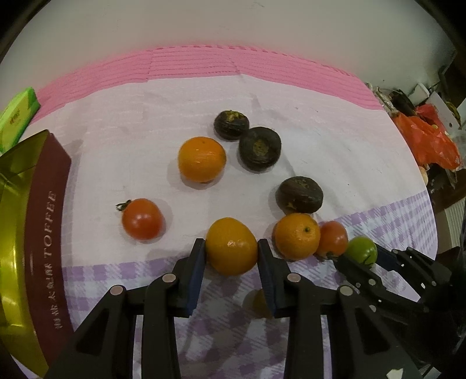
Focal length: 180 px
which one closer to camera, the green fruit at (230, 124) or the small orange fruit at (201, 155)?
small orange fruit
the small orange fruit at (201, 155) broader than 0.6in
Yep.
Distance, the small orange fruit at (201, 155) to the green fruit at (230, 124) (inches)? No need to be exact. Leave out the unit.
2
